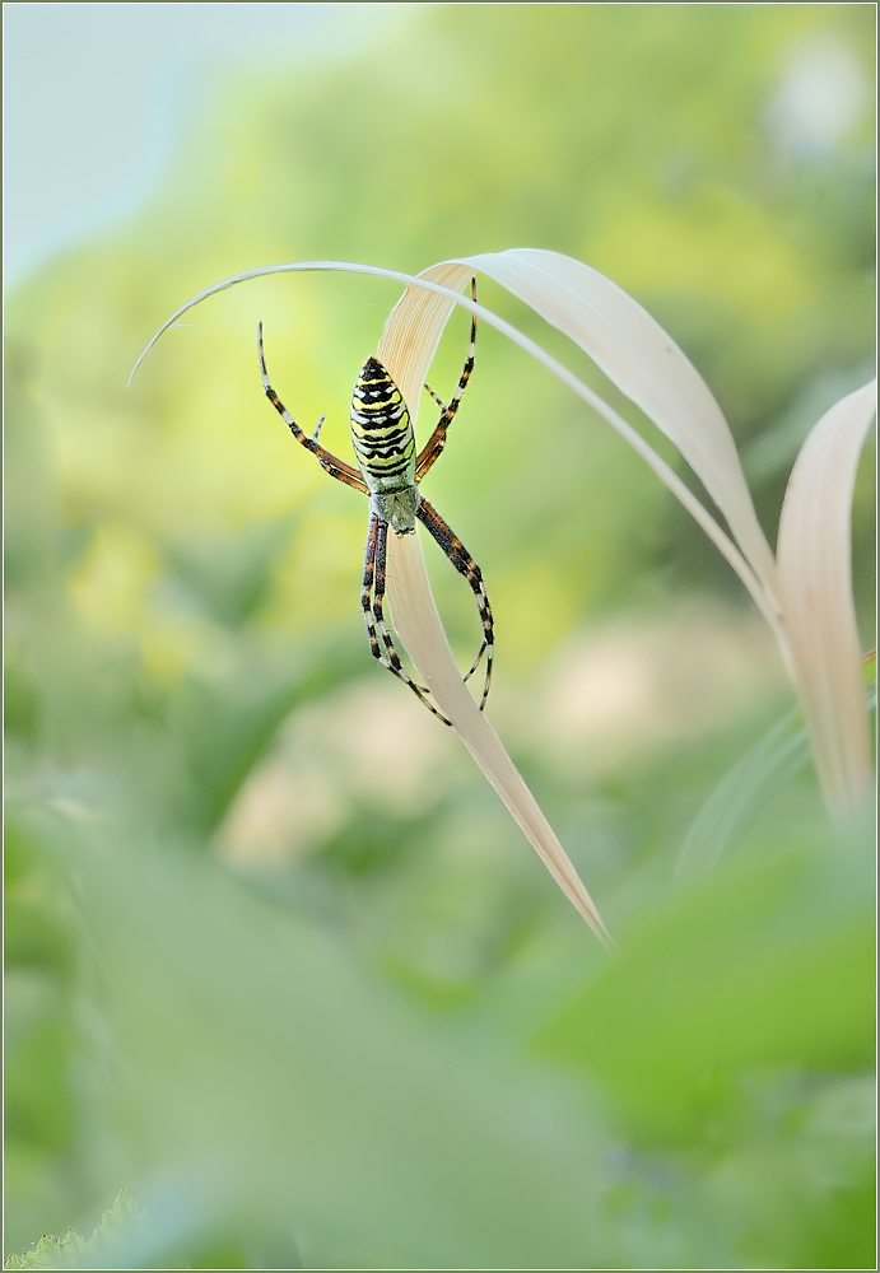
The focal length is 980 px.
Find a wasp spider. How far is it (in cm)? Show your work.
Position in the image: (395, 493)
Endpoints: (364, 363), (448, 722)
Size in the image = sqrt((448 - 364)^2 + (722 - 363)^2) = 369 px
True size ≈ 3.6 cm
Distance = focal length * true size / size in the image = 980 * 3.6 / 369 = 9.6 cm
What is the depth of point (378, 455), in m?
0.091
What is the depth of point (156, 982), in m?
0.038
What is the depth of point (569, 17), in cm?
11.4
